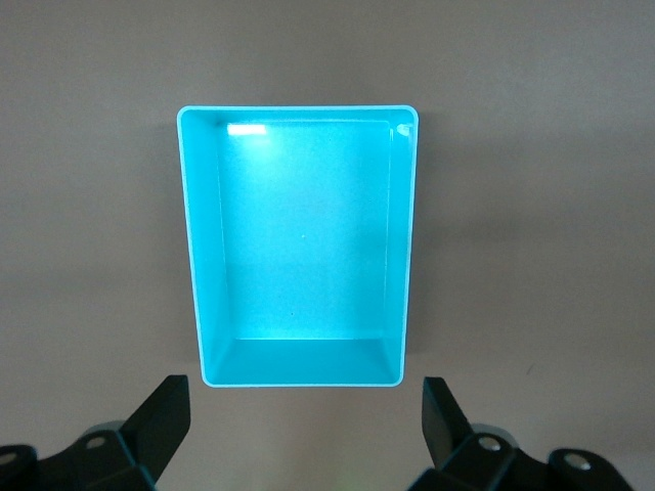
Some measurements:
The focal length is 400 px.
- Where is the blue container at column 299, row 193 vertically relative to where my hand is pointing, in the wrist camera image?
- 0.104 metres up.
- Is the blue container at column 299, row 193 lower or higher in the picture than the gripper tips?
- Higher.
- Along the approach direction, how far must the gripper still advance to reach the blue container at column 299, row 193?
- ~0.363 metres.
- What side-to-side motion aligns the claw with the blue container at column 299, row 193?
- 0.031 metres left.
